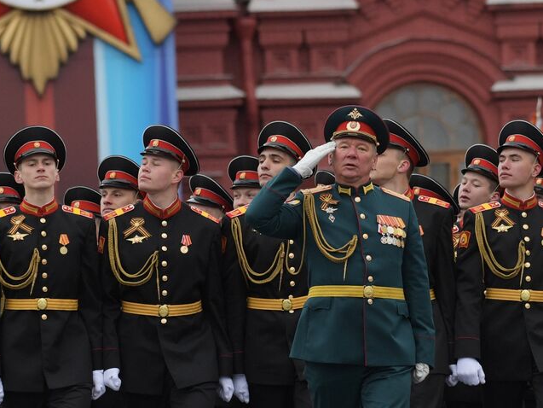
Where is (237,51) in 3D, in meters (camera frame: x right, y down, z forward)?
(-0.34, -1.54, 42.97)

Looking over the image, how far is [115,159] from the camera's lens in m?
18.6

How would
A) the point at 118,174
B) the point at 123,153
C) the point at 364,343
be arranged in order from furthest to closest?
the point at 123,153 → the point at 118,174 → the point at 364,343

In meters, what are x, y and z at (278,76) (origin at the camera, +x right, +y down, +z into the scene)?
(0.07, -1.28, 42.63)

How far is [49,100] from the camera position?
39642mm

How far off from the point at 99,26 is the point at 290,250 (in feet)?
74.3

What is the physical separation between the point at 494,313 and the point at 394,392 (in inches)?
102

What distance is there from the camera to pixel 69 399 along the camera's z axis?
16115 millimetres

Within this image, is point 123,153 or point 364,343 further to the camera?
point 123,153

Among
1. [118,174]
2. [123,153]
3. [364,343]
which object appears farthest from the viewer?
[123,153]

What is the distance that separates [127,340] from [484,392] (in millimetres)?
2095

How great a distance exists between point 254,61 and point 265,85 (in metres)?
0.35

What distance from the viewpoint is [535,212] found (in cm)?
1782

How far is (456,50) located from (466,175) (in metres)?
23.3

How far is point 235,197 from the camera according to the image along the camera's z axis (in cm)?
1930

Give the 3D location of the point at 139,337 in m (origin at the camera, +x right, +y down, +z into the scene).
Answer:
(-0.51, 0.52, 16.45)

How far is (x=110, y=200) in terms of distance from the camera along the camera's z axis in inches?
729

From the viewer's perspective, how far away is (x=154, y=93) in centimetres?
4006

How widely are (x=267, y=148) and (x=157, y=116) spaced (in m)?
22.5

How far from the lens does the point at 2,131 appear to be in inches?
1557

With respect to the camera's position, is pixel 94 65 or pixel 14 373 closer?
pixel 14 373

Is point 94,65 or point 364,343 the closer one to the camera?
point 364,343

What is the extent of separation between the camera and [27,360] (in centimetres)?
1613
